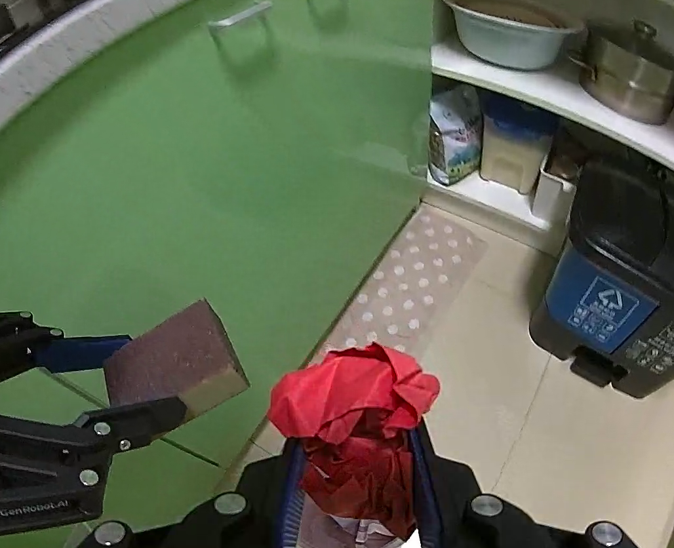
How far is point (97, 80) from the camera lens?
0.239 metres

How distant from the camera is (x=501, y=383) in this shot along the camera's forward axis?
0.788 meters

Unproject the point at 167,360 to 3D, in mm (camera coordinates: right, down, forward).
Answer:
(-84, 40, 183)

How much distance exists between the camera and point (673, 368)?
563 mm

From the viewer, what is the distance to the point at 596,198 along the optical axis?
0.581 meters

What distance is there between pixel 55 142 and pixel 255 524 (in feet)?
0.956

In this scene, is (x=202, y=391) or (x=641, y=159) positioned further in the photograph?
(x=641, y=159)

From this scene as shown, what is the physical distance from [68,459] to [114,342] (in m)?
0.088

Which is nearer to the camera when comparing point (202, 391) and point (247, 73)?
point (202, 391)

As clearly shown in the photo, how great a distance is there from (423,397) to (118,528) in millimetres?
79

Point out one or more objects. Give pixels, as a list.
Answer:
- pink bin (348, 545)

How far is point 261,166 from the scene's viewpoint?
1.525 ft

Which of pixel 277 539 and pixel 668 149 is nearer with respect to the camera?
pixel 277 539

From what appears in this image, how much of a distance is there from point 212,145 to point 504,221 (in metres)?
0.826

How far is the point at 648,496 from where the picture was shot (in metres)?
0.572

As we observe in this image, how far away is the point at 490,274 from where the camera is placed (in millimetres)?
956

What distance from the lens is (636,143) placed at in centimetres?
59.9

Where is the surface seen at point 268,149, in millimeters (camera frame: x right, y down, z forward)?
(-82, -150, 463)
